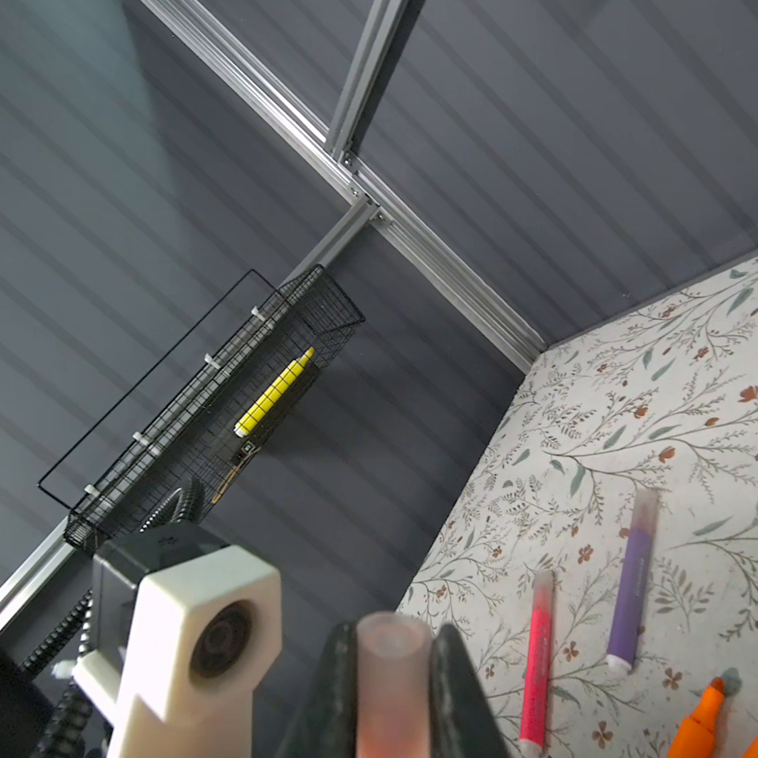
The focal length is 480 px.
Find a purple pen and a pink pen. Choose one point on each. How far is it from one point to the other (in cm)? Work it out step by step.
Purple pen: pixel (632, 579), depth ≈ 33.7 cm
Pink pen: pixel (536, 661), depth ≈ 35.7 cm
Gap in the image plane ≈ 9.0 cm
Depth gap = 35.7 - 33.7 = 2.0 cm
Distance = sqrt(gap in the image plane^2 + depth gap^2) = sqrt(9.0^2 + 2.0^2) = 9.2 cm
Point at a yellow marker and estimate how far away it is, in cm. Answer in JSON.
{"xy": [273, 392], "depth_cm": 52.6}
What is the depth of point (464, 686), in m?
0.067
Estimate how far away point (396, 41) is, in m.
0.597
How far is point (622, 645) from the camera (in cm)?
31.0
